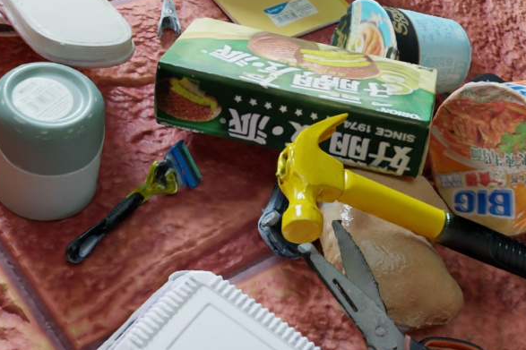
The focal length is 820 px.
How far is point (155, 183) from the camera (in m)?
0.672
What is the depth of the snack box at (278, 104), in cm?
74.4
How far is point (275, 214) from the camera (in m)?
0.712
